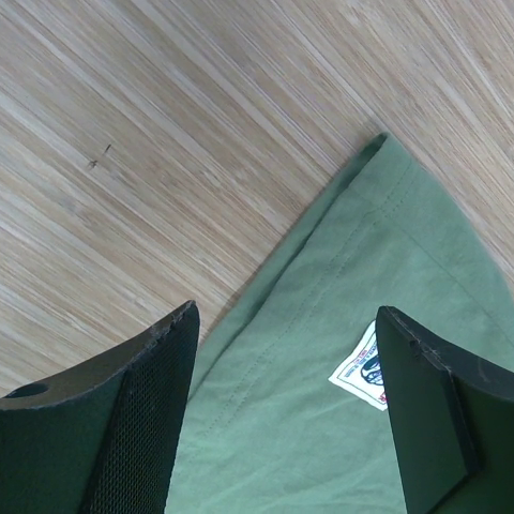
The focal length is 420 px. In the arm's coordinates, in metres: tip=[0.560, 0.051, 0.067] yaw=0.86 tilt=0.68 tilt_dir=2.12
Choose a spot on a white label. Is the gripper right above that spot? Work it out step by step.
White label: pixel (357, 375)
Going straight down, the gripper lands at: (266, 275)
Error right in the image ≈ 0.047 m
Error up in the image ≈ -0.057 m
Image right, in the arm's axes = (cos(yaw), sin(yaw)) = (cos(0.86), sin(0.86)) = (0.652, 0.758)
Image up, in the arm's axes = (-sin(yaw), cos(yaw)) = (-0.758, 0.652)
Move = error right × image right + error up × image up = 0.047 × (0.652, 0.758) + (-0.057) × (-0.758, 0.652) = (0.074, -0.002) m
Target = tip + move = (0.560, 0.051) + (0.074, -0.002) = (0.634, 0.049) m
Length of the move = √(0.074² + (-0.002)²) = 0.074 m
Lined up (within 0.02 m)? 0.074 ≥ 0.02, so no
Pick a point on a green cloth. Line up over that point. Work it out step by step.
Green cloth: pixel (275, 439)
Going straight down, the gripper lands at: (266, 275)
Error right in the image ≈ 0.005 m
Error up in the image ≈ -0.091 m
Image right, in the arm's axes = (cos(yaw), sin(yaw)) = (cos(0.86), sin(0.86)) = (0.652, 0.758)
Image up, in the arm's axes = (-sin(yaw), cos(yaw)) = (-0.758, 0.652)
Move = error right × image right + error up × image up = 0.005 × (0.652, 0.758) + (-0.091) × (-0.758, 0.652) = (0.072, -0.056) m
Target = tip + move = (0.560, 0.051) + (0.072, -0.056) = (0.632, -0.005) m
Length of the move = √(0.072² + (-0.056)²) = 0.091 m
Lined up before the move (within 0.02 m)? 0.091 ≥ 0.02, so no
